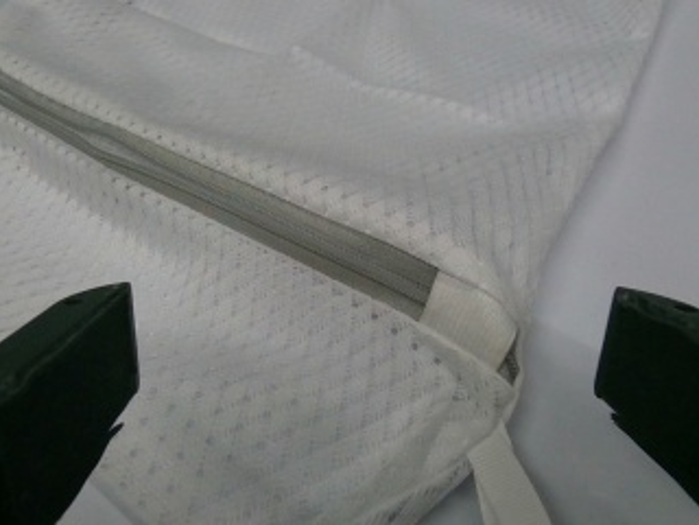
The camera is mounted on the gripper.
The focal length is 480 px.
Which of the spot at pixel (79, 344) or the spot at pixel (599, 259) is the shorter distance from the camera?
spot at pixel (79, 344)
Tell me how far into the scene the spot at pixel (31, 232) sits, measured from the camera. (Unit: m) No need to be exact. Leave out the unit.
0.16
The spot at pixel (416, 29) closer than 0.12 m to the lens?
No.
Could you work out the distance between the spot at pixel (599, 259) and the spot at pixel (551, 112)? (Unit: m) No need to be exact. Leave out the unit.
0.08
